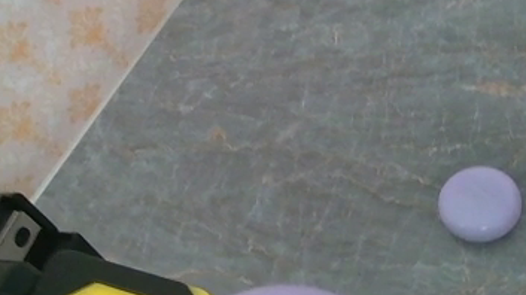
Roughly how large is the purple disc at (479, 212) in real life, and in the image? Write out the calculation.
Physical span ≈ 4.8 cm
Edge pixels: (479, 167), (479, 242)
Span in the image = 242 - 167 = 75 px
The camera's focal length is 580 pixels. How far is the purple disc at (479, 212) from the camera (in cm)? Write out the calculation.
Depth = focal length × physical span / span in the image = 580 × 4.8 / 75 = 37.1 cm
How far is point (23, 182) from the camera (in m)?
0.71
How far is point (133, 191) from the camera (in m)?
0.56
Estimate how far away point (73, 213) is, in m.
0.60
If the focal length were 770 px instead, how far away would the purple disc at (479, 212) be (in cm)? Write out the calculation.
Depth = focal length × physical span / span in the image = 770 × 4.8 / 75 = 49.3 cm
